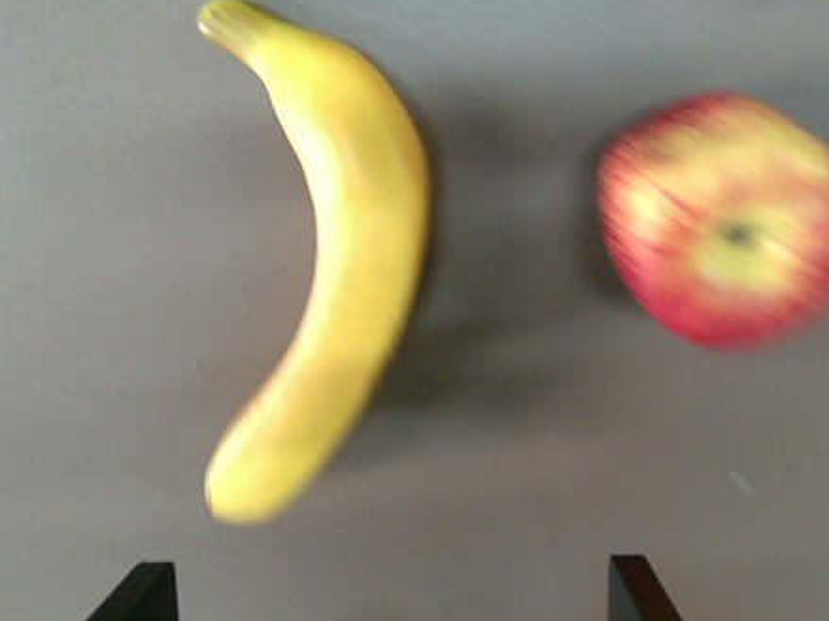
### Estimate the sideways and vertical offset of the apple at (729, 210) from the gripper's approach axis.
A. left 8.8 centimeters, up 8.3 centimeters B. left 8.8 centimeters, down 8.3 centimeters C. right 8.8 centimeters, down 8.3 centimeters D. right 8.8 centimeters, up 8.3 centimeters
D. right 8.8 centimeters, up 8.3 centimeters

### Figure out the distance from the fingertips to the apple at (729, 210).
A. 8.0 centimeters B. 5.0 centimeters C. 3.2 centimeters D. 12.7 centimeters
D. 12.7 centimeters

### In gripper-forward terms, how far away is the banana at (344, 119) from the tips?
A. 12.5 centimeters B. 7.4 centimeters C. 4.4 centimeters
B. 7.4 centimeters

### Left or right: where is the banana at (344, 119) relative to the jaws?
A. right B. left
B. left

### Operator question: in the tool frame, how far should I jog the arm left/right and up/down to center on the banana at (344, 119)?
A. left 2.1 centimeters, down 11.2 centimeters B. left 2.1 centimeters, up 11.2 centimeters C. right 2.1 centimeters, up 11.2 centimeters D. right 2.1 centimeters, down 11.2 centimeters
B. left 2.1 centimeters, up 11.2 centimeters

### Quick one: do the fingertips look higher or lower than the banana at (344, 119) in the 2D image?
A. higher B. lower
B. lower

